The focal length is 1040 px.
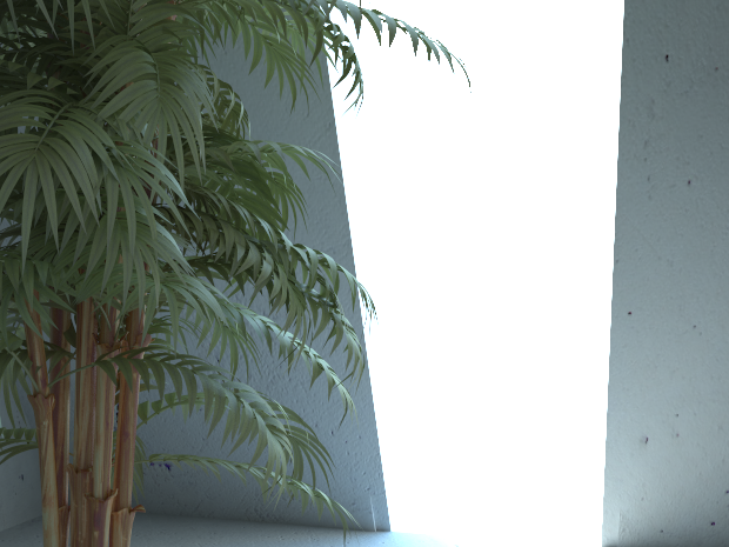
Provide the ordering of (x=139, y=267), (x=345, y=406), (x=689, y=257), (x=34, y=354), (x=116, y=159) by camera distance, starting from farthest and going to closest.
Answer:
(x=689, y=257), (x=345, y=406), (x=34, y=354), (x=116, y=159), (x=139, y=267)

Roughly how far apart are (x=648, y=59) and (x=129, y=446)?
1376 mm

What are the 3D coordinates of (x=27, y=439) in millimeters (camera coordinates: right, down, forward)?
(-495, 245, 1590)

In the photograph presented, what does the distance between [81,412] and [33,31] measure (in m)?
0.55

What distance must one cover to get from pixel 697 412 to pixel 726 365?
18cm

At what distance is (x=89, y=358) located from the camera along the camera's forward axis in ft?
4.95

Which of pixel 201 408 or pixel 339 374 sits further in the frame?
pixel 201 408

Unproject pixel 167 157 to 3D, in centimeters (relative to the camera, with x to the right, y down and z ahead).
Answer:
(-29, -17, 157)

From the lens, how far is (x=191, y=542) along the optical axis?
3132 millimetres

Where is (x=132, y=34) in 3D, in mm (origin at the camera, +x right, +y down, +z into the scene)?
(-311, -321, 1439)

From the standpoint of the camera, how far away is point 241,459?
3.26 metres

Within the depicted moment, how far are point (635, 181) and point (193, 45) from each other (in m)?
1.09

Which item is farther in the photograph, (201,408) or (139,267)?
(201,408)

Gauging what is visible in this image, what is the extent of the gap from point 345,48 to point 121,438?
25.8 inches

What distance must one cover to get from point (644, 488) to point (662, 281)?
29.5 inches

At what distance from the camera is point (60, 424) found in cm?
154

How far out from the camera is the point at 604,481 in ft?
9.84

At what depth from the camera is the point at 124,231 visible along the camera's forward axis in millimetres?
1134

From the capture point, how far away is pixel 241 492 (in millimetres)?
3352

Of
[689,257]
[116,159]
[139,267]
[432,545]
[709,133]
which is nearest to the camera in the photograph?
[139,267]

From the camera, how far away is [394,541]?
319 centimetres

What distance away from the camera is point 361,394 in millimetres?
2994

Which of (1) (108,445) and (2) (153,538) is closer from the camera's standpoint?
(1) (108,445)
